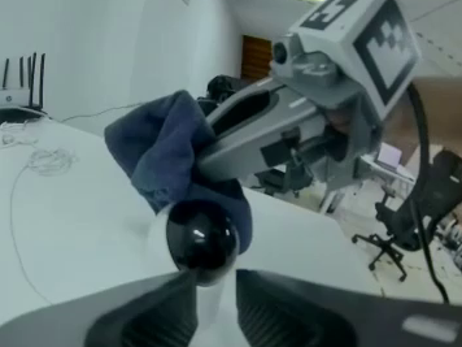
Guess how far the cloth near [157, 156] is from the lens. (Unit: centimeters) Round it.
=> 11 centimeters
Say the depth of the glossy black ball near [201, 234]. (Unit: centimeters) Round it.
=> 11 centimeters
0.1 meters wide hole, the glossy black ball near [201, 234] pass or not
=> yes
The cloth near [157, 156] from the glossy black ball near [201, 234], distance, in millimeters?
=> 53 millimeters
